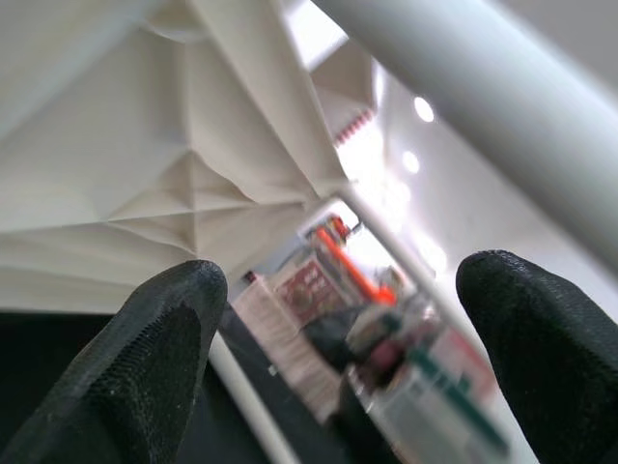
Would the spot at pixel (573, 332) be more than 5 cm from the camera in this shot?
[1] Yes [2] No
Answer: [1]
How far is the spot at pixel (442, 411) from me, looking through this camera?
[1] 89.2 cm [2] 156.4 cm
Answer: [1]
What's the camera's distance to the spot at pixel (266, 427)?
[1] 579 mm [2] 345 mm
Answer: [1]
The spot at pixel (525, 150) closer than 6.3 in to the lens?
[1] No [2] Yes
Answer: [2]
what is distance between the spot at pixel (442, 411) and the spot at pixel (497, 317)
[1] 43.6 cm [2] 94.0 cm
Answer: [2]
